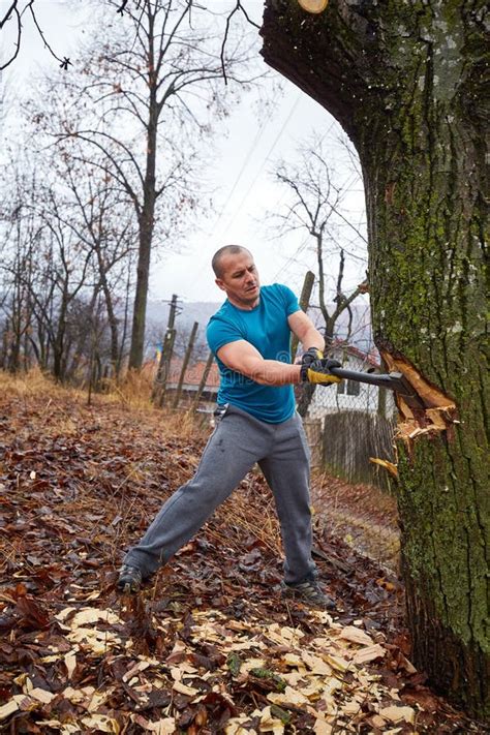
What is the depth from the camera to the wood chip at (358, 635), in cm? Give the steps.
Edges: (340, 631), (373, 644)
Real size across the view ~ 14.6 cm
Apparent size = sqrt((373 - 340)**2 + (644 - 631)**2) = 35 px
Focal length ~ 620 px
Depth = focal length * real size / apparent size = 620 * 14.6 / 35 = 258.6 cm
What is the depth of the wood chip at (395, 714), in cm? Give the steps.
Edges: (379, 713), (415, 716)
Real size across the view ~ 11.4 cm
Apparent size = sqrt((415 - 379)**2 + (716 - 713)**2) = 36 px
Depth = focal length * real size / apparent size = 620 * 11.4 / 36 = 196.3 cm
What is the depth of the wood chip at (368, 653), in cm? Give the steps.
Edges: (352, 661), (384, 649)
Real size across the view ~ 13.1 cm
Apparent size = sqrt((384 - 352)**2 + (661 - 649)**2) = 34 px
Depth = focal length * real size / apparent size = 620 * 13.1 / 34 = 238.9 cm
